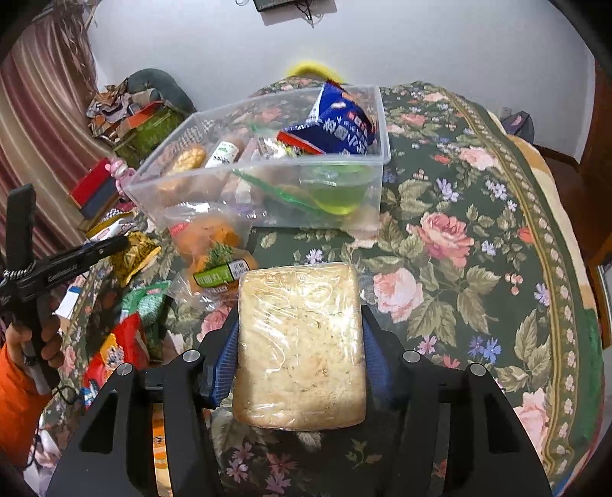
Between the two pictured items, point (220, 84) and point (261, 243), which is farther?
point (220, 84)

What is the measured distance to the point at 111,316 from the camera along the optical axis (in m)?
0.194

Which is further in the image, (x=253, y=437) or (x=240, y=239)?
(x=240, y=239)

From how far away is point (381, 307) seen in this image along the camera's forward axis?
5.51 inches

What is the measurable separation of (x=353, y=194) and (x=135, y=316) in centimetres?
16.9

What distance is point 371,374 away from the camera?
0.081 meters

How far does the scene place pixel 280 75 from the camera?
44.08 inches

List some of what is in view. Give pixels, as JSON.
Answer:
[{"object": "orange sleeve", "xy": [19, 405]}]

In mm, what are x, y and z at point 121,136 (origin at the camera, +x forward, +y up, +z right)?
(1096, 786, -1185)

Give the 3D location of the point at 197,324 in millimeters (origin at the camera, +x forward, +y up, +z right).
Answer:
(160, -53, -76)

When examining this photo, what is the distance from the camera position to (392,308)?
13.8 cm

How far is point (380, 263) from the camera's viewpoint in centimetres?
15.8

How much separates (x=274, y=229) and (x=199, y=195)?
7.3 cm

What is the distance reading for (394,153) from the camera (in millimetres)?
233

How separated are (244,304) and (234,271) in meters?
0.048

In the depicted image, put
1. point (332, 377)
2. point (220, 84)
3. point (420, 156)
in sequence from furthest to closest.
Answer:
1. point (220, 84)
2. point (420, 156)
3. point (332, 377)

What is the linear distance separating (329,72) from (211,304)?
1.418 metres

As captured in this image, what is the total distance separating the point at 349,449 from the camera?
3.65 inches
